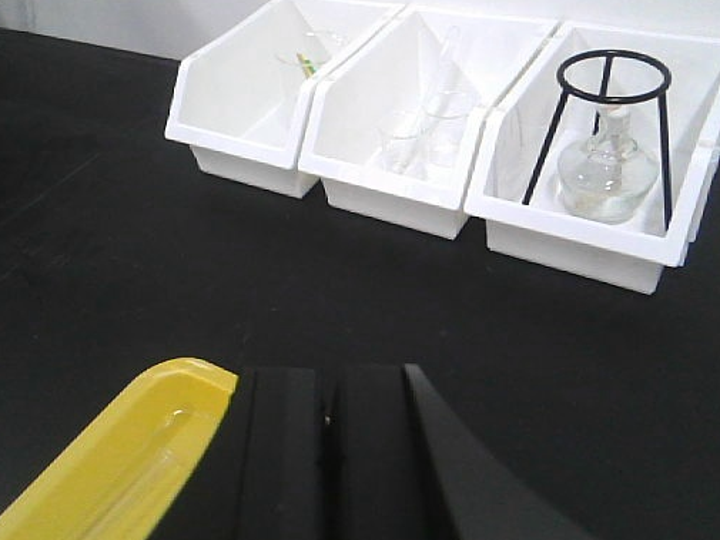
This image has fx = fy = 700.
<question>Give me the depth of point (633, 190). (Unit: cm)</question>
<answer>Roughly 59.2 centimetres from the viewpoint.</answer>
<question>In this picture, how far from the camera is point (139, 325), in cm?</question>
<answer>Its depth is about 57.3 centimetres.</answer>
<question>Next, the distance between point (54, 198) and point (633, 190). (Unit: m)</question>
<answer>Close to 0.558 metres.</answer>
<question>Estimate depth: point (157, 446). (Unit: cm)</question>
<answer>I'd estimate 48.1 centimetres.</answer>
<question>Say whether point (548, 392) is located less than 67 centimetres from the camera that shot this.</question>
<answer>Yes</answer>
